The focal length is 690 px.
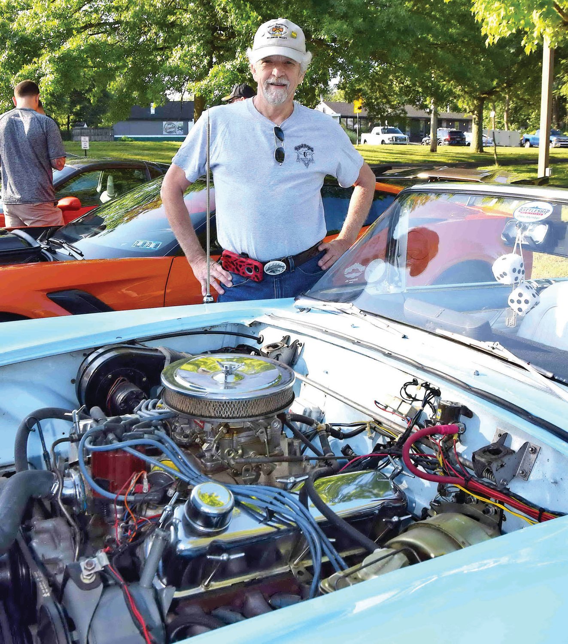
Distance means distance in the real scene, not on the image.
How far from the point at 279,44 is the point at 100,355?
1727 millimetres

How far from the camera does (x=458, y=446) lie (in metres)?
2.05

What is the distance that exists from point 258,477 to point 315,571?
0.42m

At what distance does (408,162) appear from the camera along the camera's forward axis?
26.8m

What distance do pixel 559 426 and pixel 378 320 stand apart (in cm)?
93

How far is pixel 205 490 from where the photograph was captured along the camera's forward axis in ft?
5.49

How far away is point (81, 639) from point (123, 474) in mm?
524

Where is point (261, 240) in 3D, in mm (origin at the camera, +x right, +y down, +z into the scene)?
(-113, -408, 3426)

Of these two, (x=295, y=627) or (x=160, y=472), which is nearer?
(x=295, y=627)

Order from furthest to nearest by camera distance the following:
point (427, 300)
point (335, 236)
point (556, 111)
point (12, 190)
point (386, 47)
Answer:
1. point (556, 111)
2. point (386, 47)
3. point (12, 190)
4. point (335, 236)
5. point (427, 300)

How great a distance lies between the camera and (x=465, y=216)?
280cm

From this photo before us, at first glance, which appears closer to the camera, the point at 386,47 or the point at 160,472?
the point at 160,472

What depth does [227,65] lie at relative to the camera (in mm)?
10500

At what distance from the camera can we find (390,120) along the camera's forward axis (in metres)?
16.9

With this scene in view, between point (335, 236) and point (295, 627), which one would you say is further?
point (335, 236)

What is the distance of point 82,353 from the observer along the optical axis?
2639 mm

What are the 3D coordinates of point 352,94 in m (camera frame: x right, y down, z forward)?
(1.36, -4.52, 13.65)

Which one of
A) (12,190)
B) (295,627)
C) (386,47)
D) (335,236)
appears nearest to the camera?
(295,627)

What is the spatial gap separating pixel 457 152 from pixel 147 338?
113 feet

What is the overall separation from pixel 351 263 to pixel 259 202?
602mm

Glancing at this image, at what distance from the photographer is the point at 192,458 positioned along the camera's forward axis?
204 cm

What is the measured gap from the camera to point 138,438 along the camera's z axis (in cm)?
193

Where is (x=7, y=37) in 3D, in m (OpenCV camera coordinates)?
(-4.66, -4.78, 11.57)
